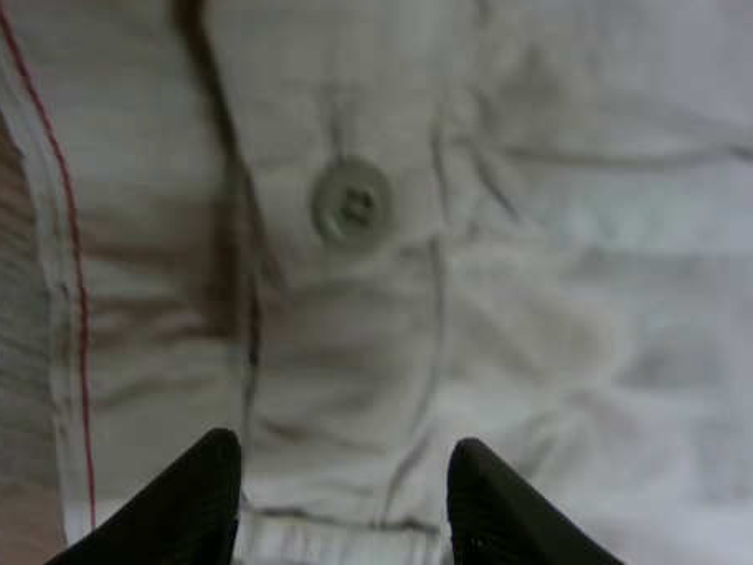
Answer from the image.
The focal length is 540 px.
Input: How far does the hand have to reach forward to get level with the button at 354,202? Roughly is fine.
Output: 4 cm.
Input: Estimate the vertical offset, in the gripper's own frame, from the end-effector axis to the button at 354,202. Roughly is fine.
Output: Up 3 cm.
